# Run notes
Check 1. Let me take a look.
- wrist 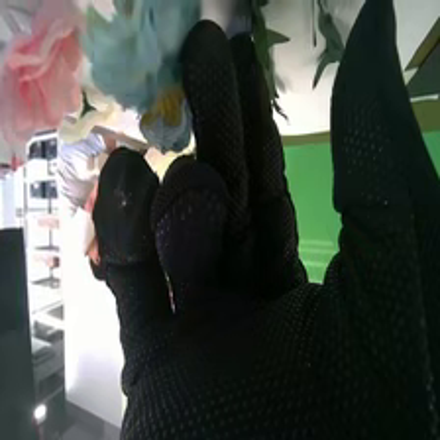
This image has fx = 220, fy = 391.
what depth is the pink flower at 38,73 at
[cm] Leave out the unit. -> 10.1
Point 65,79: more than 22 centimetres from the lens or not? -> No.
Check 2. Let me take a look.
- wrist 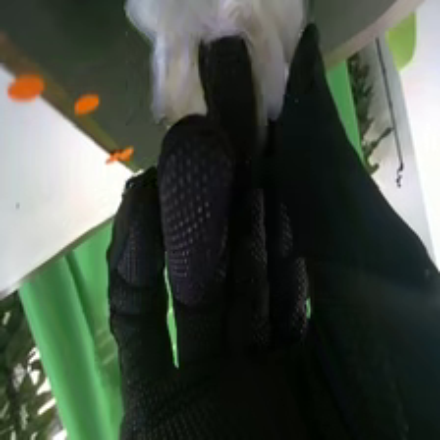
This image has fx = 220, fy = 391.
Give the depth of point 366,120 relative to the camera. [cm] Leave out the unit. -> 234.4
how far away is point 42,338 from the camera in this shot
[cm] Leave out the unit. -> 116.2
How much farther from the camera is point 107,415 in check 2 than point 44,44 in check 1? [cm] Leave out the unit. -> 113.0
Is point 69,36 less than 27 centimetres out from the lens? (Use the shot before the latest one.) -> Yes.
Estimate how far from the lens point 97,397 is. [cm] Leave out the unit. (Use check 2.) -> 122.0
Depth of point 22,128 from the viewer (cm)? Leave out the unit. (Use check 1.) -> 10.5
